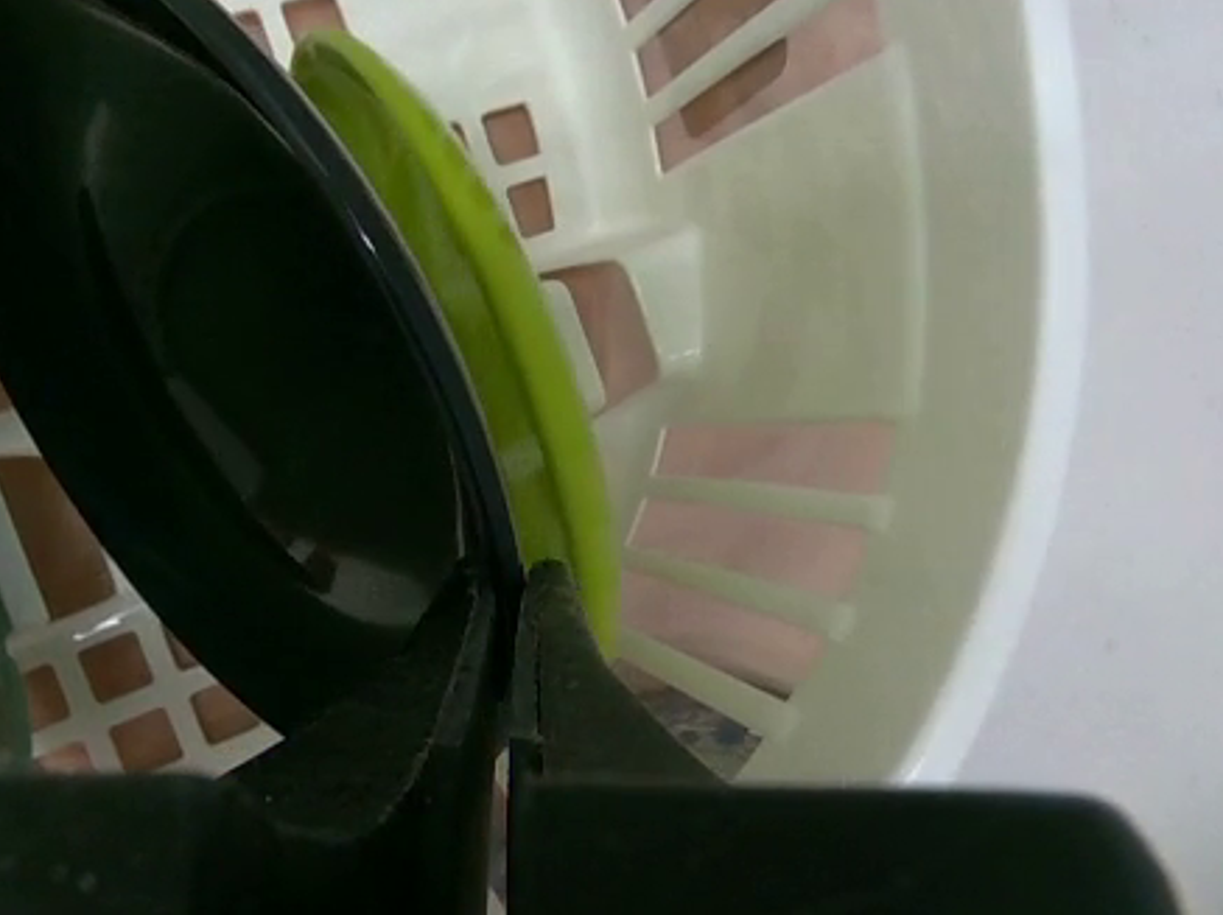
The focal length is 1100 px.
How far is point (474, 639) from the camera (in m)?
0.11
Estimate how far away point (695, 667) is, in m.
0.24
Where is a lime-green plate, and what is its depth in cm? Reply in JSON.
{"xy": [465, 247], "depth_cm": 16.8}
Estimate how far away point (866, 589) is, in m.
0.20
